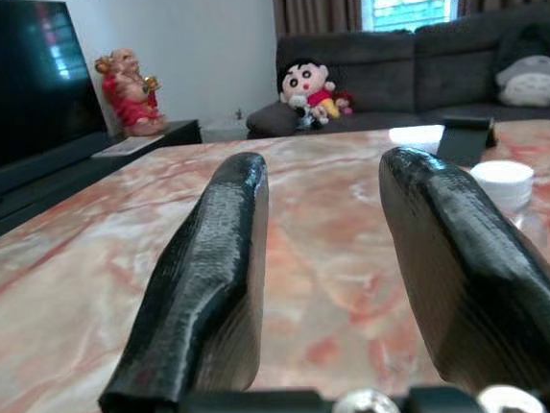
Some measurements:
Tell me the distance from the viewpoint to the surface at (285, 187).
Answer:
59.7 centimetres
How far away from the viewer does the surface at (29, 303) sit?
Answer:
41.7 centimetres
Looking at this photo, is the surface at (308, 250) or the surface at (348, 352) farther from where the picture was taken?
Answer:
The surface at (308, 250)
Estimate depth: the surface at (363, 145).
Answer:
73.4 centimetres
What distance is there between the surface at (404, 172) and the surface at (308, 250)?
Answer:
34.2 centimetres
Along the viewing direction, how far away is the surface at (404, 172)?
Answer:
8.1 centimetres
